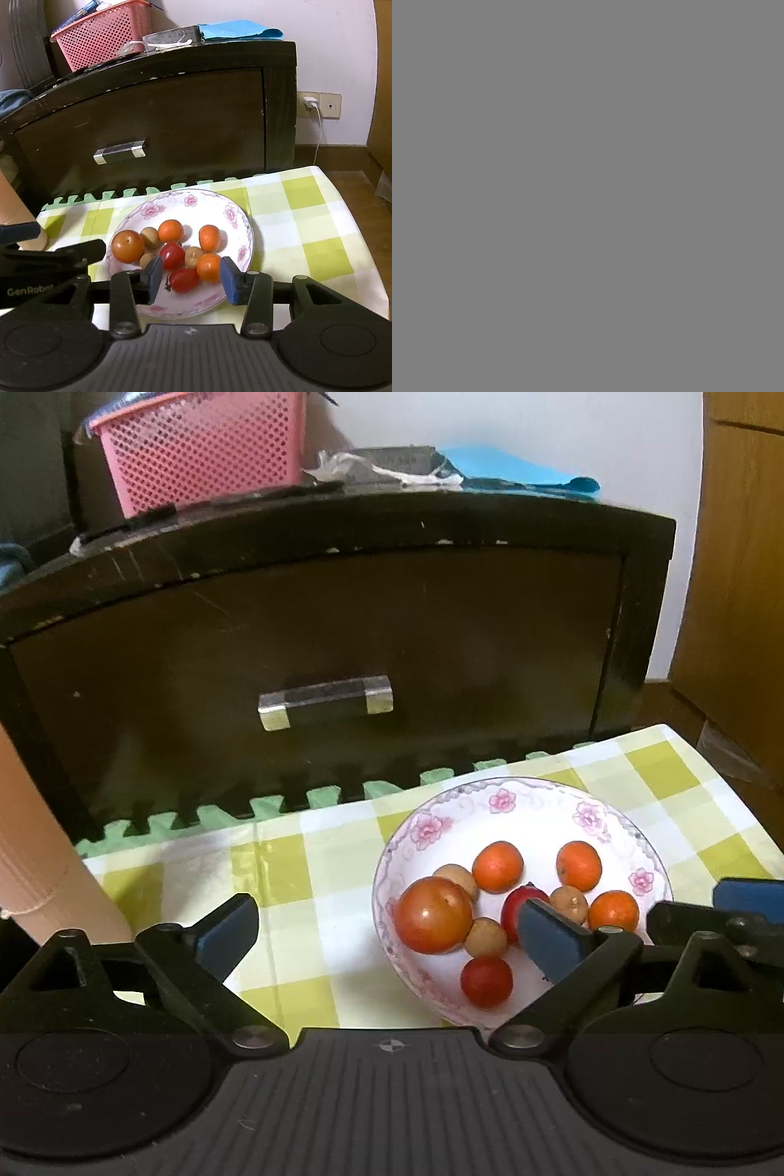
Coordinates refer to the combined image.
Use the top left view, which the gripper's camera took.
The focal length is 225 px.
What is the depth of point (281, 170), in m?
0.347
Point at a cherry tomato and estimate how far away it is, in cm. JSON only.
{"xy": [184, 279], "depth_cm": 23.5}
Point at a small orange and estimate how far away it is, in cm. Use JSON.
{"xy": [208, 266], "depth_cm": 22.8}
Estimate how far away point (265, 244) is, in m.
0.271
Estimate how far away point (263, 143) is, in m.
0.318
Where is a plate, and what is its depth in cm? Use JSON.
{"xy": [176, 194], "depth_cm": 32.4}
